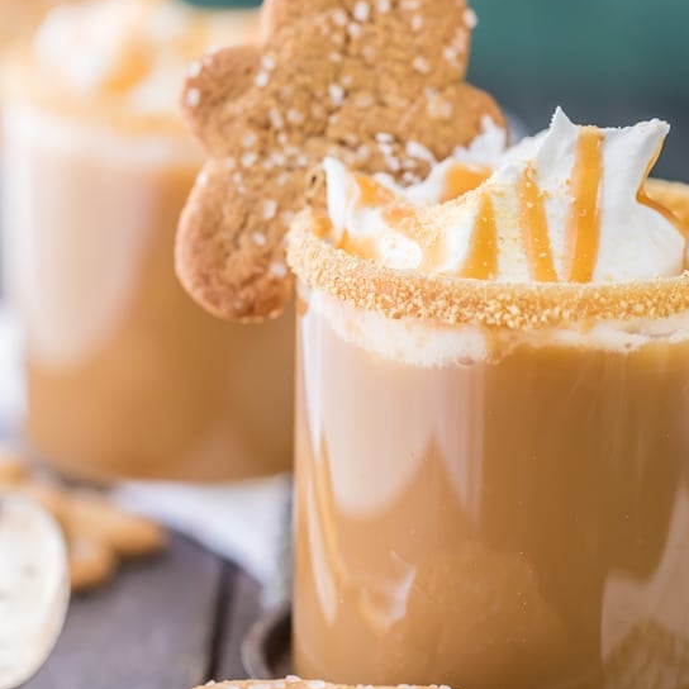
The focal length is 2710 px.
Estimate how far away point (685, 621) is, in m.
0.45
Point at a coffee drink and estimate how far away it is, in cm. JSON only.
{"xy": [536, 462], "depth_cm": 43.8}
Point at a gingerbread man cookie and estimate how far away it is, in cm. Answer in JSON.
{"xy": [321, 103], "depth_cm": 48.9}
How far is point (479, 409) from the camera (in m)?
0.44
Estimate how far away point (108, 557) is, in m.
0.56
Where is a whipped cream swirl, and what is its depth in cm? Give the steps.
Pixel: (518, 210)
Edge pixels: (331, 219), (660, 208)
Apparent size = √((660 − 331)² + (219 − 208)²) = 329 px
Physical size ≈ 5.5 cm
Depth = focal length × physical size ÷ apparent size = 2710 × 5.5 ÷ 329 = 45.3 cm
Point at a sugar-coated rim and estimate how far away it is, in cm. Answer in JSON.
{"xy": [561, 295], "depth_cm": 42.9}
